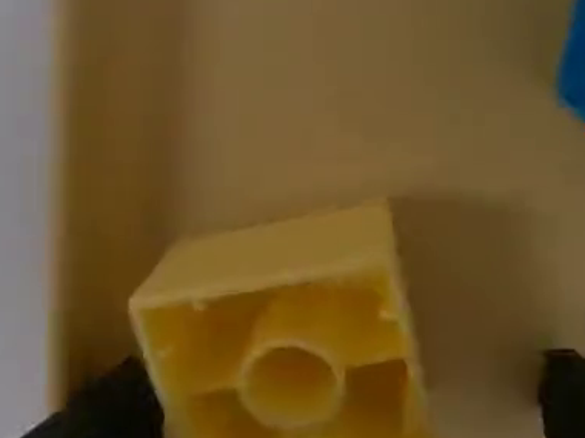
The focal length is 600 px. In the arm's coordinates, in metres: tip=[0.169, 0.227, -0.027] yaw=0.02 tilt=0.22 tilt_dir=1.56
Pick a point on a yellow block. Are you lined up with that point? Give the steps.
Yellow block: pixel (293, 384)
Spot straight below the gripper: (353, 386)
Gap right in the image ≈ -0.008 m
Gap up in the image ≈ 0.010 m
Image right, in the arm's axes = (cos(yaw), sin(yaw)) = (cos(0.02), sin(0.02)) = (1.000, 0.020)
Image up, in the arm's axes = (-sin(yaw), cos(yaw)) = (-0.020, 1.000)
Move = gap right × image right + gap up × image up = -0.008 × (1.000, 0.020) + 0.010 × (-0.020, 1.000) = (-0.008, 0.010) m
Target = tip + move = (0.169, 0.227) + (-0.008, 0.010) = (0.161, 0.237) m
Length of the move = √((-0.008)² + 0.010²) = 0.013 m
Lined up (within 0.02 m)? 0.013 < 0.02, so yes
